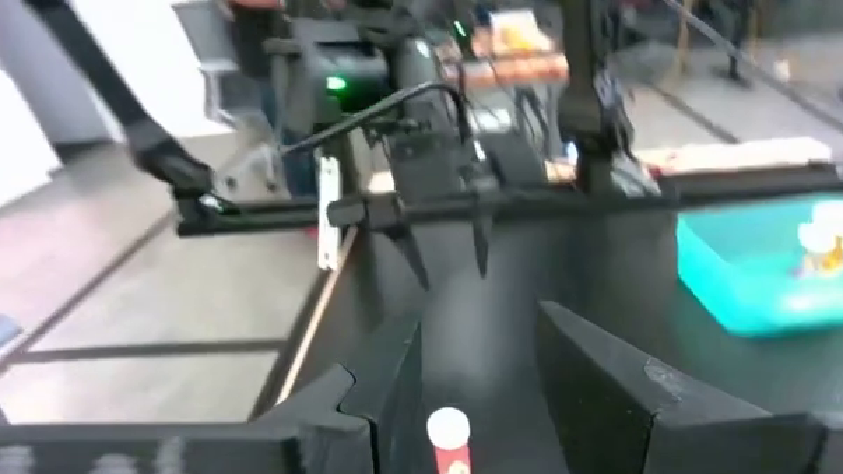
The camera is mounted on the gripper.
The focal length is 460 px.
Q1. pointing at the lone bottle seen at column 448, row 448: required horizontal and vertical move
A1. left: 0.4 inches; down: 6.5 inches

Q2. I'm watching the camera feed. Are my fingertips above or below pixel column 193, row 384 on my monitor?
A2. above

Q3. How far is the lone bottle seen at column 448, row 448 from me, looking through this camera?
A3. roughly 11.4 inches

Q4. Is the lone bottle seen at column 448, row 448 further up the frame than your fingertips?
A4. no

